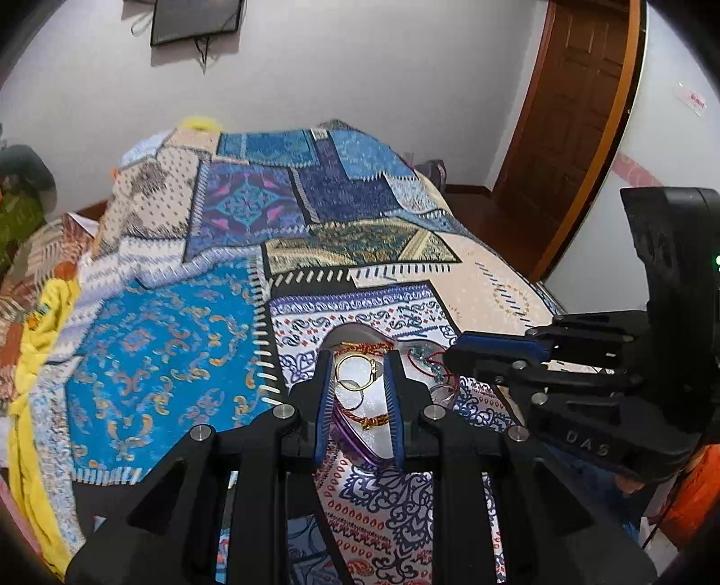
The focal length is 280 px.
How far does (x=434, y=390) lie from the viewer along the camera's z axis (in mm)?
184

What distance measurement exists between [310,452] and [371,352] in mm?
131

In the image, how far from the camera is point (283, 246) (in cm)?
34.0

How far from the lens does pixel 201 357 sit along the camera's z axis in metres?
0.200

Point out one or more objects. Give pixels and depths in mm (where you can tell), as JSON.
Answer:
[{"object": "screen", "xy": [194, 20]}, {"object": "patchwork bedspread", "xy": [179, 351], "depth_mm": 192}, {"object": "gold ring", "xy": [355, 369]}, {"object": "wooden door", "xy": [572, 117]}, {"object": "tray", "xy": [360, 450], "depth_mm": 143}]

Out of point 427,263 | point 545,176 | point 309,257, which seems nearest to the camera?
point 309,257

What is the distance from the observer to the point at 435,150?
1.641 metres

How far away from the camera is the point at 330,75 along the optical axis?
1.057 meters

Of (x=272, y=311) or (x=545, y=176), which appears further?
(x=545, y=176)

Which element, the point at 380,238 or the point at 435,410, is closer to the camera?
the point at 435,410

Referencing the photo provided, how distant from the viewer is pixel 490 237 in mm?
1630

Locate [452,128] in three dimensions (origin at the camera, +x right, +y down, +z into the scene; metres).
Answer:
(0.608, -1.071, 1.546)

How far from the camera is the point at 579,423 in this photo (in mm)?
67

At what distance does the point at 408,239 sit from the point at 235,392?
28.0cm

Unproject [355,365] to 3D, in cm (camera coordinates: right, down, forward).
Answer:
(-0.3, 5.2, 18.7)

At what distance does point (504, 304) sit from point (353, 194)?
1.278ft

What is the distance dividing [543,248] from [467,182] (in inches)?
32.03

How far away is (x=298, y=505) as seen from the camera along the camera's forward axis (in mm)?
131
